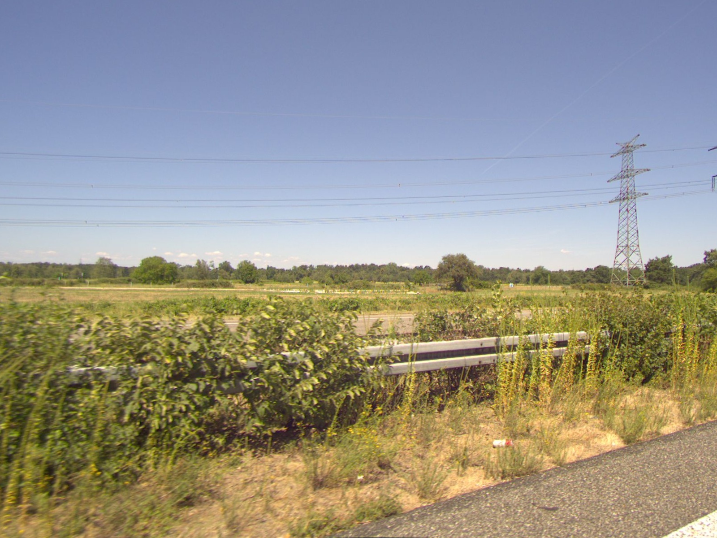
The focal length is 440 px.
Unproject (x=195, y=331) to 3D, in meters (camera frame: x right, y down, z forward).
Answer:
(-1.32, 0.49, 3.66)

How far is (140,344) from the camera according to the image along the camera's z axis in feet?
11.2

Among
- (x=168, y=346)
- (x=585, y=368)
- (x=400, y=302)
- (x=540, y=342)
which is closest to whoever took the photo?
(x=168, y=346)

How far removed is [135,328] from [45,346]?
56cm

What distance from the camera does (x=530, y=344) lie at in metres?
5.37

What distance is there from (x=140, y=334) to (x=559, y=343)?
4.88 m

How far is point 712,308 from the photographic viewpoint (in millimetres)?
7467

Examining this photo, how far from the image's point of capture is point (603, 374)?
5702 mm

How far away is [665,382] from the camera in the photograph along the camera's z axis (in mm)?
6104

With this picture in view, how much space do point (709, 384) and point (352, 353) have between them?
18.1 ft

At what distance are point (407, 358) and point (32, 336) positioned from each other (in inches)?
114

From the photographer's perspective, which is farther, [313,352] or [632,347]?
[632,347]

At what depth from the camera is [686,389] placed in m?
5.44

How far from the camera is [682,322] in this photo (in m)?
6.35

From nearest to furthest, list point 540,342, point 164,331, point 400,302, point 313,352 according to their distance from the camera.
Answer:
point 164,331, point 313,352, point 540,342, point 400,302

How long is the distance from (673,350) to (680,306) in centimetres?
78

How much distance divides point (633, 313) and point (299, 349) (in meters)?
4.70

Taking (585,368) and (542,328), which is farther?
(585,368)

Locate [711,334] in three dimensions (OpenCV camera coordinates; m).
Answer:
(5.21, 0.93, 6.23)

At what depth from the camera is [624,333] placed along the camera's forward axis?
19.4 ft

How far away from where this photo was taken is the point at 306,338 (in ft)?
13.5

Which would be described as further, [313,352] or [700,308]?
[700,308]

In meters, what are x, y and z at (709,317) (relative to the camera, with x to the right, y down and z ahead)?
(5.70, 0.75, 6.87)
